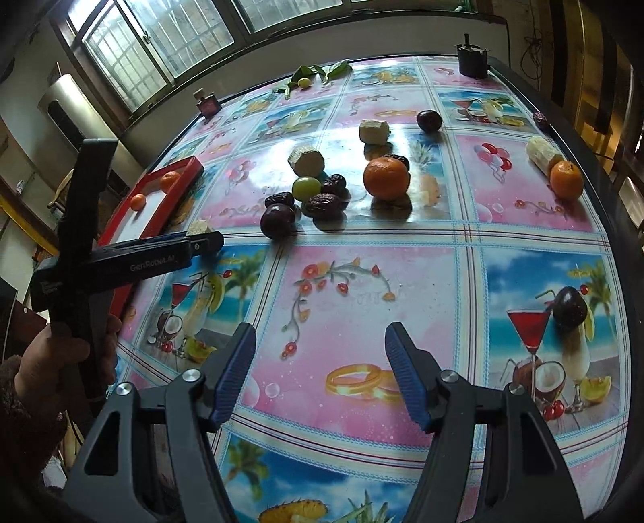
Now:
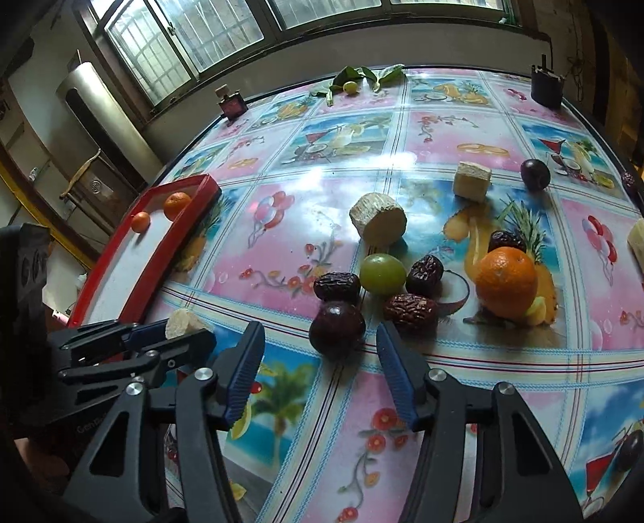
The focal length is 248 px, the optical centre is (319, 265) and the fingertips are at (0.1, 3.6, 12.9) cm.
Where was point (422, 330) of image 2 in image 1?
[332, 215]
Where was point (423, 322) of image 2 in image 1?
[328, 205]
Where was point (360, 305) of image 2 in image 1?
[295, 210]
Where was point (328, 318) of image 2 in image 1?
[269, 212]
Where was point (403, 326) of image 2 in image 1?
[316, 211]
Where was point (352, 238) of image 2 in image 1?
[292, 177]
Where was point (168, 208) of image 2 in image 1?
[163, 183]
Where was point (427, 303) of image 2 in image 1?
[330, 195]
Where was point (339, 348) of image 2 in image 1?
[279, 232]
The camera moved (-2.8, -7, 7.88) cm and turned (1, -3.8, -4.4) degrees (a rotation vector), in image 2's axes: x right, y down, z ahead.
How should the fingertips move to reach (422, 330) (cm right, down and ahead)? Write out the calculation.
Match in image 1: (332, 215)
Lens distortion: too large to triangulate
Depth by eye: about 11.5 cm
Right of the camera: about 5.2 cm
Down from the camera: about 3.3 cm
Offset = (right, down, depth) - fingertips = (5.2, 3.3, 11.5) - (0.1, 3.6, 12.9) = (5.1, -0.3, -1.4) cm
Is that point where the fingertips would close? no
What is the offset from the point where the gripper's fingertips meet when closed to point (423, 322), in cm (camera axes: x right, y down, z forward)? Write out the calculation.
Match in image 1: (328, 205)
Lens distortion: small
Without the rotation = (328, 205) rotated by (-1, 3.8, 4.4) degrees = (349, 211)
Shift in y = 211 - 322 = -111 px
Pixels from centre = 211 - 265 = -54 px
Depth = (focal length * move down - pixels from centre * move ahead) / shift = (248 * (-7) - (-54) * 7.88) / (-111) = (-1736 - (-425.52)) / (-111) = -1310.48 / (-111) = 11.8 cm
Right of the camera: about 5.4 cm
Down from the camera: about 2.9 cm
Offset = (right, down, depth) - fingertips = (5.4, 2.9, 11.8) - (0.1, 3.6, 12.9) = (5.3, -0.7, -1.1) cm
Is that point where the fingertips would close? no
